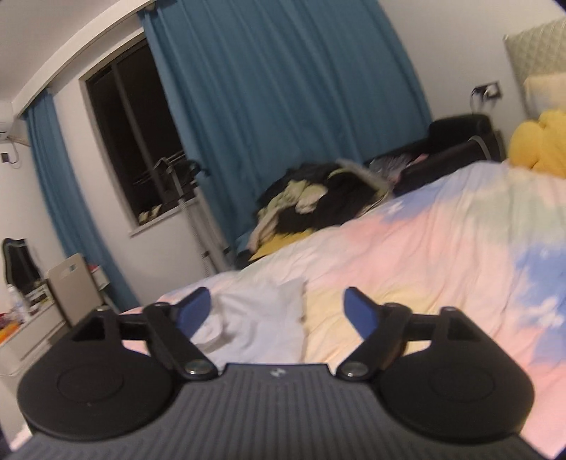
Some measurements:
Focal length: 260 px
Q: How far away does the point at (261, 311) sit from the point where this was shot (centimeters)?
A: About 49 cm
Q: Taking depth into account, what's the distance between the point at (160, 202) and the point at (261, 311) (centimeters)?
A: About 164 cm
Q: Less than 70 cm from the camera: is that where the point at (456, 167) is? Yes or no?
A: No
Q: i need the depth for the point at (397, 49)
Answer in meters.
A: About 1.40 m
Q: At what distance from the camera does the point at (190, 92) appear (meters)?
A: About 1.47 m
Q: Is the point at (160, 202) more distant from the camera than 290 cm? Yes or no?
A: No
